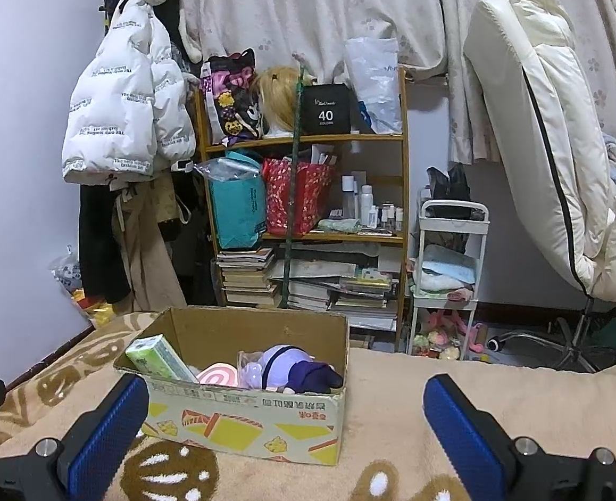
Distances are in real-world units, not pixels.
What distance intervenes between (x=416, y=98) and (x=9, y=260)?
5.449 ft

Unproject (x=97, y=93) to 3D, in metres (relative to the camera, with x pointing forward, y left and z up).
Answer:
(0.744, 0.605, 0.484)

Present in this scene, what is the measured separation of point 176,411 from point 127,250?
978 millimetres

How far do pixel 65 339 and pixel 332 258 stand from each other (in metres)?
1.181

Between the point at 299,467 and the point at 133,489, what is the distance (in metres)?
0.189

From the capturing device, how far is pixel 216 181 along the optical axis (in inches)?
40.78

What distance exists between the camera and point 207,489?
26.2 centimetres

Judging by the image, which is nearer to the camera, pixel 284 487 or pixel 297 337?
pixel 284 487

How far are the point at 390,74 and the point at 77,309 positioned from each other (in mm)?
1505

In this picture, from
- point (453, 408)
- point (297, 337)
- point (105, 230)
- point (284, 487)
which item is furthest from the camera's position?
point (105, 230)

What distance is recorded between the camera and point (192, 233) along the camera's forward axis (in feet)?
4.142

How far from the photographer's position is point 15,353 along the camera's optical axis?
2.810ft

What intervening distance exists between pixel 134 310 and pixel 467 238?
4.229 feet

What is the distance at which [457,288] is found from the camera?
34.74 inches

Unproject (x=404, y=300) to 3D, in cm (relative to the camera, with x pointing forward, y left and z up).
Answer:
(108.6, -33.1, -16.6)

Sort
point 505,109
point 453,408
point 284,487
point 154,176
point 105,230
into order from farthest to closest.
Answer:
point 154,176 → point 105,230 → point 505,109 → point 284,487 → point 453,408

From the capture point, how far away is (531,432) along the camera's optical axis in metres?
0.295

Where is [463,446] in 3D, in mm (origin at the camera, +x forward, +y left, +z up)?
(73, -45, -53)

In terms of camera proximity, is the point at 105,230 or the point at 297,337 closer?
the point at 297,337

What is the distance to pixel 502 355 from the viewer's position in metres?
1.029

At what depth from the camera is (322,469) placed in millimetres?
292

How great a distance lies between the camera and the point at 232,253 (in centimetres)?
116.1

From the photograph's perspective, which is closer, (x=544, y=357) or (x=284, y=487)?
(x=284, y=487)
